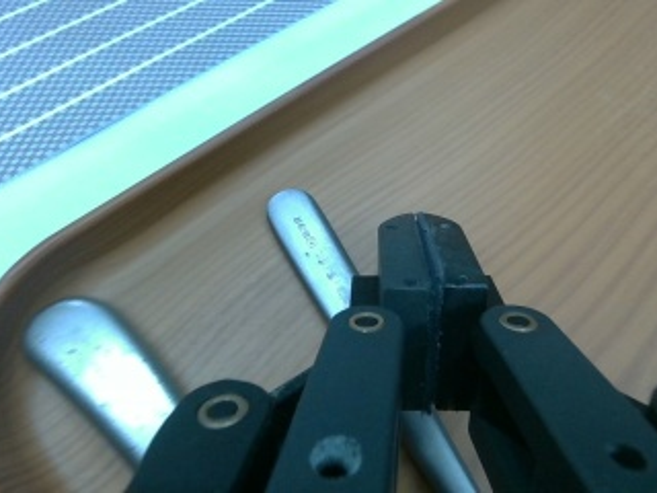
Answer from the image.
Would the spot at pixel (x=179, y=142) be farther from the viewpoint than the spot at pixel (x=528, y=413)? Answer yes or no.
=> Yes.
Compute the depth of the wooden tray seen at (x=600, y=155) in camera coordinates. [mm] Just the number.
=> 129
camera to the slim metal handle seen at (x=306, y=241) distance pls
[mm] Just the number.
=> 111
